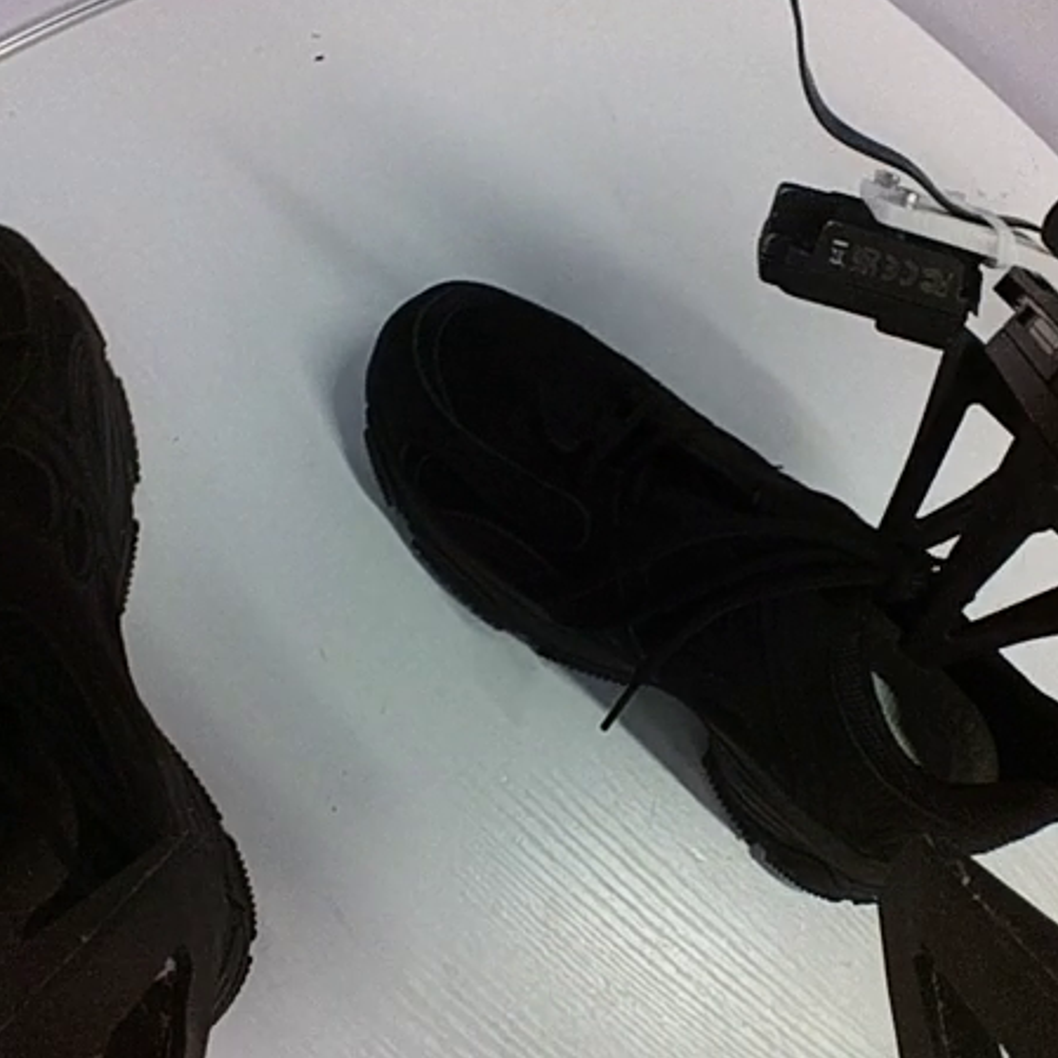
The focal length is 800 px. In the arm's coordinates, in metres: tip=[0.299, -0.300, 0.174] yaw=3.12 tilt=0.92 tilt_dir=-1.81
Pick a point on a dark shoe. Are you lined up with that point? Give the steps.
Dark shoe: at (578, 507)
Where the gripper would land, going straight down: (421, 857)
Error right in the image: about 0.034 m
Error up in the image: about 0.102 m
Image right, in the arm's axes = (cos(yaw), sin(yaw)) = (cos(3.12), sin(3.12)) = (-1.000, 0.022)
Image up, in the arm's axes = (-sin(yaw), cos(yaw)) = (-0.022, -1.000)
Move = error right * image right + error up * image up = 0.034 * (-1.000, 0.022) + 0.102 * (-0.022, -1.000) = (-0.036, -0.101) m
New position = tip + move = (0.299, -0.300) + (-0.036, -0.101) = (0.263, -0.401) m
Length of the move = sqrt((-0.036)^2 + (-0.101)^2) = 0.107 m
Lined up (within 0.02 m)? 0.107 >= 0.02, so no
